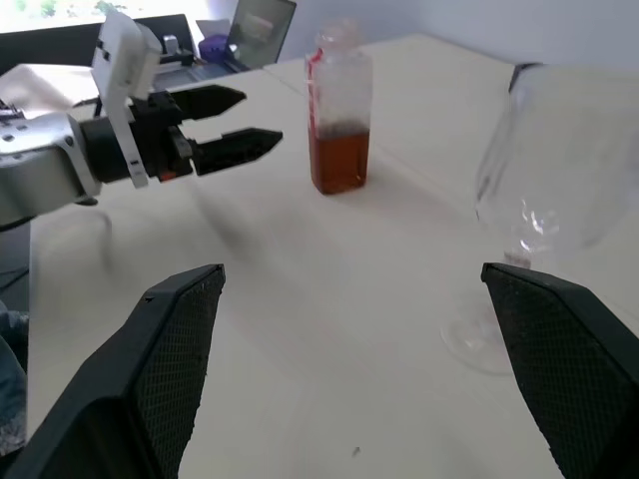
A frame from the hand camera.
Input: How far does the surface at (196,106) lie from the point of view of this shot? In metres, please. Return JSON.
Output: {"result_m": 0.324}
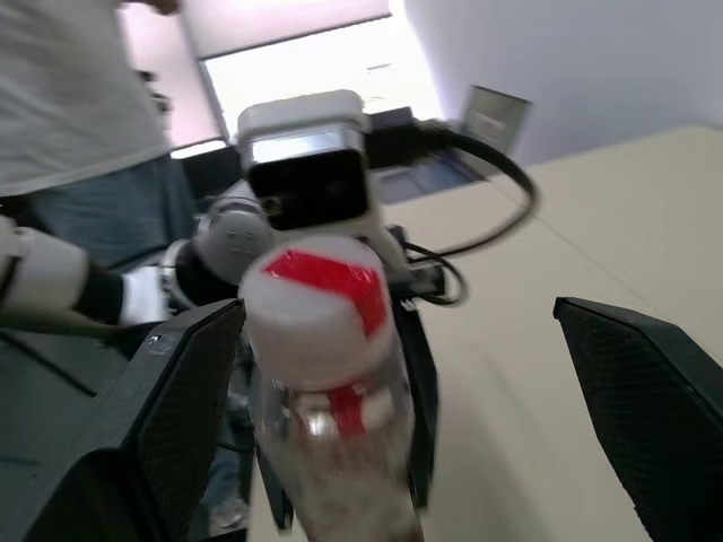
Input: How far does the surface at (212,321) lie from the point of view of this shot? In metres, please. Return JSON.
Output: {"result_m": 0.085}
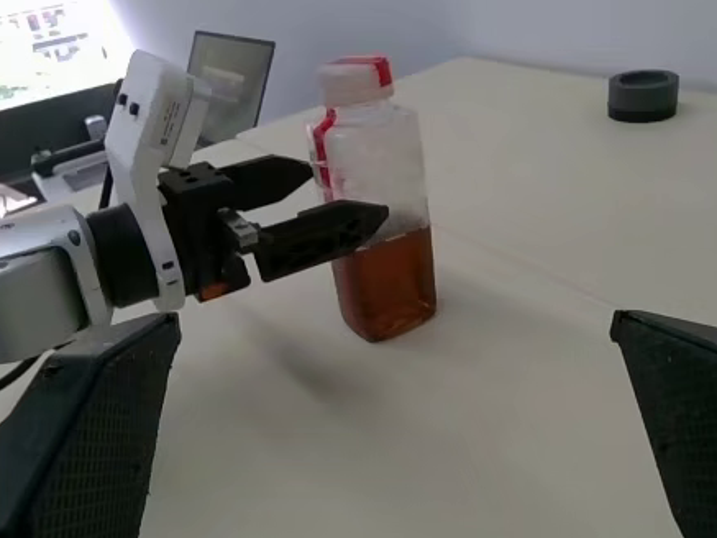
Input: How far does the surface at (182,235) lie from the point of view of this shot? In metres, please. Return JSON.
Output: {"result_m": 0.296}
